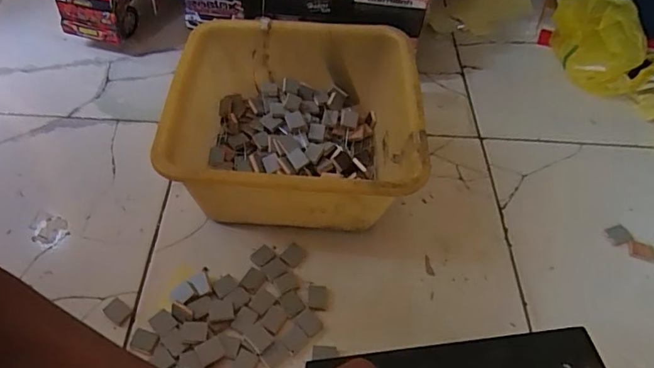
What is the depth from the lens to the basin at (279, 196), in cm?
58.7
